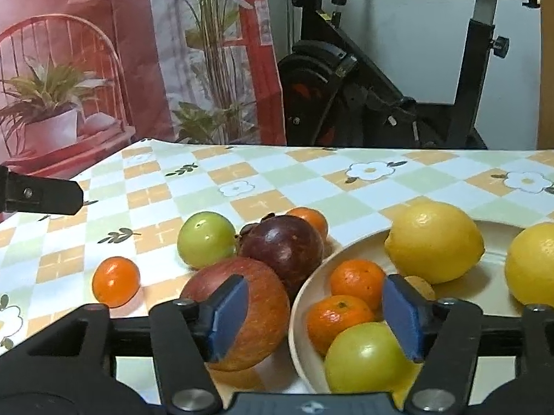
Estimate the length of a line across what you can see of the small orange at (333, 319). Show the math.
Physical span ≈ 3.6 cm
Endpoints: (309, 337), (361, 299)
Span in the image = √((361 - 309)² + (337 - 299)²) = 64 px
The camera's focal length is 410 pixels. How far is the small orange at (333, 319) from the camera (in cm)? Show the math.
Depth = focal length × physical span / span in the image = 410 × 3.6 / 64 = 23.1 cm
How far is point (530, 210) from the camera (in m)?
0.345
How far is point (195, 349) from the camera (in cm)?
7.3
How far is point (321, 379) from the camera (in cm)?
19.6
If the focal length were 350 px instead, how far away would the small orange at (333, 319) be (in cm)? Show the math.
Depth = focal length × physical span / span in the image = 350 × 3.6 / 64 = 19.7 cm
